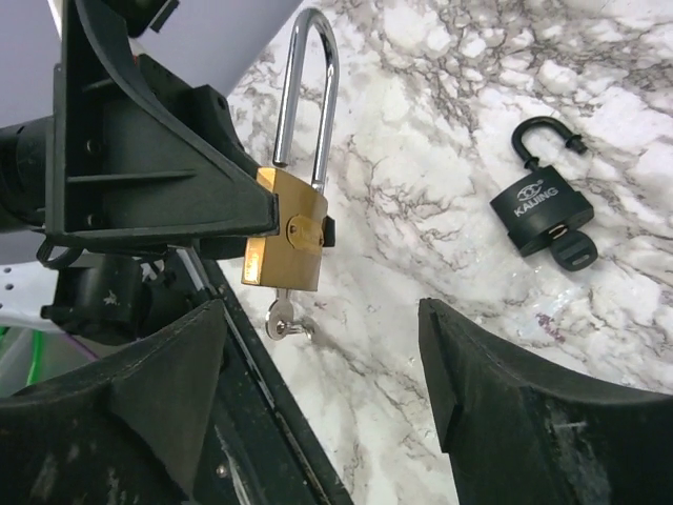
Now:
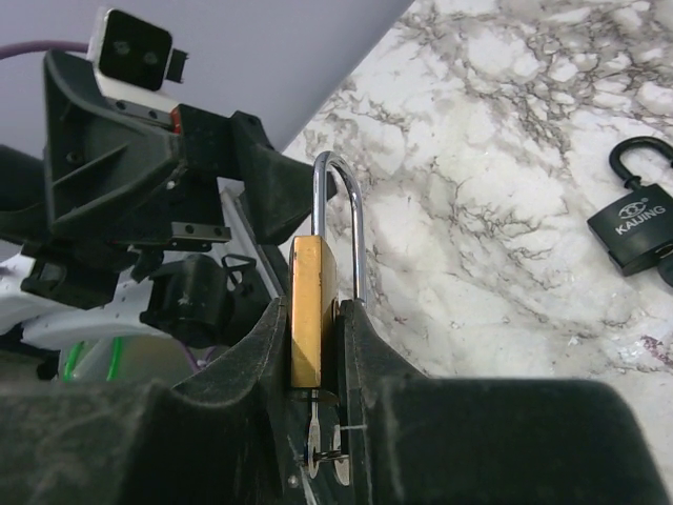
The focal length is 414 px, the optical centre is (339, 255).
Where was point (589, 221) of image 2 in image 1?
[492, 202]
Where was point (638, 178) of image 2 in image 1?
[537, 159]
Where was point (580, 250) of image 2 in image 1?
[486, 231]
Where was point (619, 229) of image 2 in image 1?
[517, 211]
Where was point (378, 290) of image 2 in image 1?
hidden
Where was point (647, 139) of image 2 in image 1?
[545, 119]
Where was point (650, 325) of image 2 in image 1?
[544, 303]
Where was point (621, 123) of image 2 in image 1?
[524, 102]
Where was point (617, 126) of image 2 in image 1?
[521, 105]
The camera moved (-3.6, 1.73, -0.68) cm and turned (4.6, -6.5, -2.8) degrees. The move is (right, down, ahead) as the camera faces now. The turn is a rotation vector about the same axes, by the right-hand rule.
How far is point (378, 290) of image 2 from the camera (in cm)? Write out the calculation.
In image 1: hidden, so can't triangulate
Depth: about 43.6 cm
